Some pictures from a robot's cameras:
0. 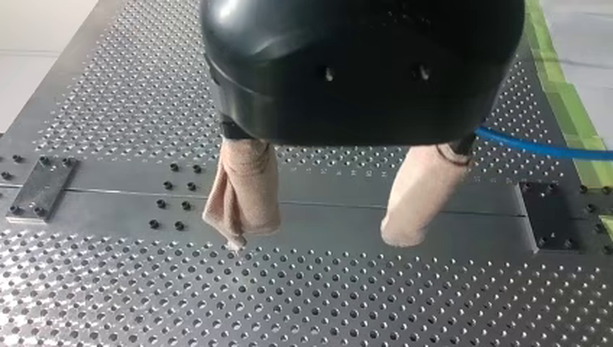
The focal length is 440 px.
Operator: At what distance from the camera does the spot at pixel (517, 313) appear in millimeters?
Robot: 458 mm
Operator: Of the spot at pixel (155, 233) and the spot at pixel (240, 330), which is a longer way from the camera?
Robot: the spot at pixel (155, 233)
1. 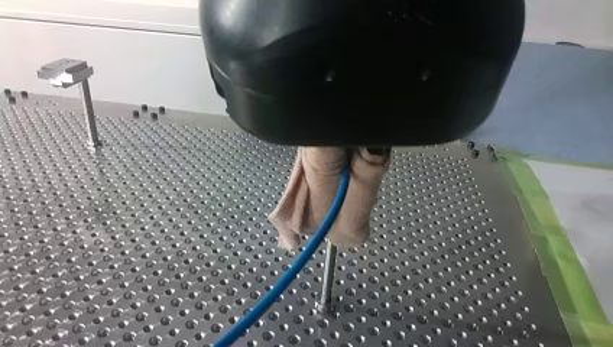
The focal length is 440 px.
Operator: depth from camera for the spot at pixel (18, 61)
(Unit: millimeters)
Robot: 1138 mm
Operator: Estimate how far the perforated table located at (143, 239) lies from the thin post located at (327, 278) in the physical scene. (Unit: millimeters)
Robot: 194 mm
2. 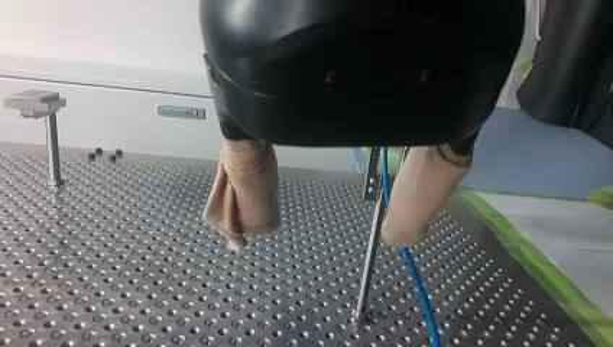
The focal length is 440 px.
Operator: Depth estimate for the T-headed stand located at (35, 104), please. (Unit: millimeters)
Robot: 465 mm
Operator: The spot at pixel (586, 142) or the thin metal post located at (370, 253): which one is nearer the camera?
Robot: the thin metal post located at (370, 253)
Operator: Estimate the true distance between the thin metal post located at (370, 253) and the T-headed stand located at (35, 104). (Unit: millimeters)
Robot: 385 mm
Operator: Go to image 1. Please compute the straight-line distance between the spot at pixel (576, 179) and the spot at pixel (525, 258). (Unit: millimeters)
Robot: 248 mm
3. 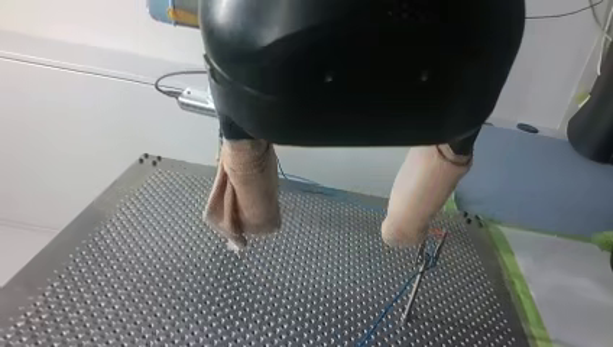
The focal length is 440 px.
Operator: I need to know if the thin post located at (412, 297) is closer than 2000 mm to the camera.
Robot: yep
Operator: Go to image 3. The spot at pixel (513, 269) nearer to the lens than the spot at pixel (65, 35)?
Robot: yep
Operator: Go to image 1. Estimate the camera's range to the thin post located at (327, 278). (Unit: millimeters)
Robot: 348 mm
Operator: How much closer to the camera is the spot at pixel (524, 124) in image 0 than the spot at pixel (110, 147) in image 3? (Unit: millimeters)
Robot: 822 mm
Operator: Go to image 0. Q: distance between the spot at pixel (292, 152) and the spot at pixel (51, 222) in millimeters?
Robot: 308 mm
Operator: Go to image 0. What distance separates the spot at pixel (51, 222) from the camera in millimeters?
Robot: 529 mm
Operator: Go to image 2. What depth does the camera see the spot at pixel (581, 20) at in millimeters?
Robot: 1106 mm
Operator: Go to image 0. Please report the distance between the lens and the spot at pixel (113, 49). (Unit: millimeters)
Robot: 744 mm
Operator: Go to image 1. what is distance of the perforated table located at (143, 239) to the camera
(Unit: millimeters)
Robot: 428 mm
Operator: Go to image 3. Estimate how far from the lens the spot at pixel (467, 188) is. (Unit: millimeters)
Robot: 1172 mm
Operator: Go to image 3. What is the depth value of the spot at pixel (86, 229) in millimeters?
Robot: 759 mm
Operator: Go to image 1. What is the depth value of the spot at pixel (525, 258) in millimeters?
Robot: 448 mm
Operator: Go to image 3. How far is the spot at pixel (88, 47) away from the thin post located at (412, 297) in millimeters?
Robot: 1442 mm
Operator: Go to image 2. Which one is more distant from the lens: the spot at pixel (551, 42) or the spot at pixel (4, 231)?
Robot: the spot at pixel (551, 42)
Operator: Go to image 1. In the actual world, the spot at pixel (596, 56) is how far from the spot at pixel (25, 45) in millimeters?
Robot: 1400 mm
